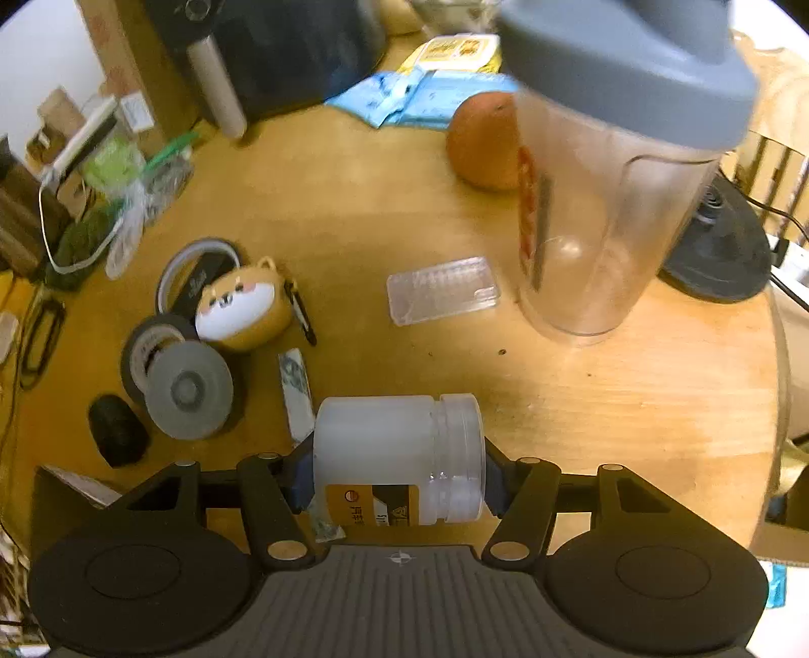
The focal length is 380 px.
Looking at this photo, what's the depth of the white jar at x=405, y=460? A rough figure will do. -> I'd estimate 11 centimeters.
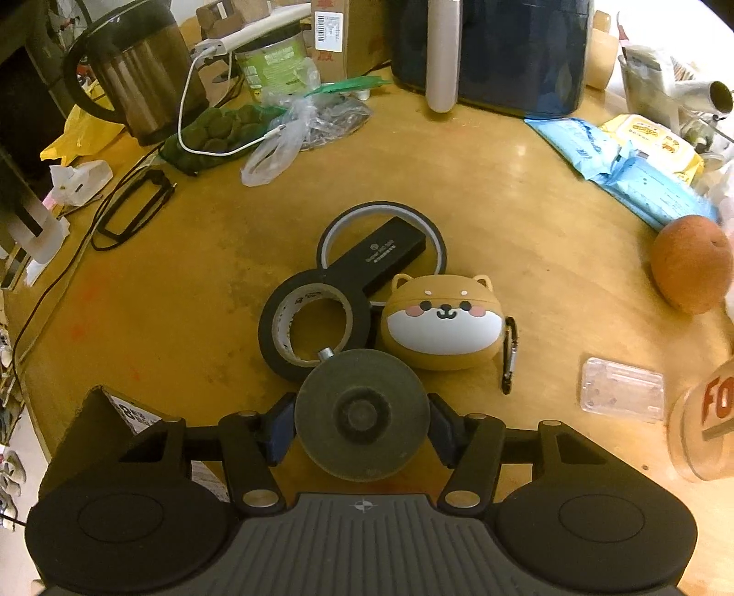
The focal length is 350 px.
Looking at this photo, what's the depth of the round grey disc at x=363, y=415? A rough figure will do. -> I'd estimate 13 centimeters.
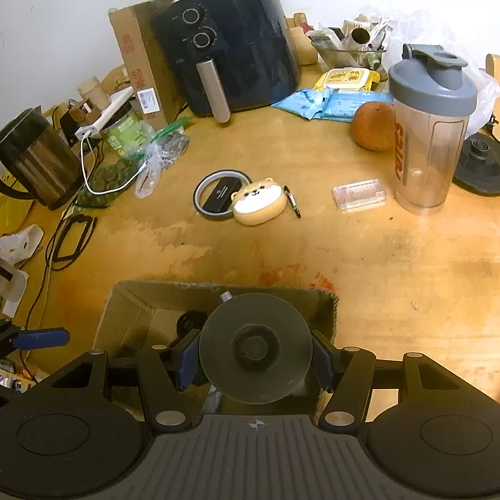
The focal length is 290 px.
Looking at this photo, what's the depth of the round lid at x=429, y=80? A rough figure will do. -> I'd estimate 17 centimeters.
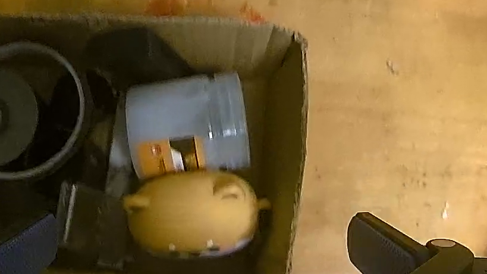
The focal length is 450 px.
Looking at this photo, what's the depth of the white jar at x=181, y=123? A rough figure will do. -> I'd estimate 23 centimeters.
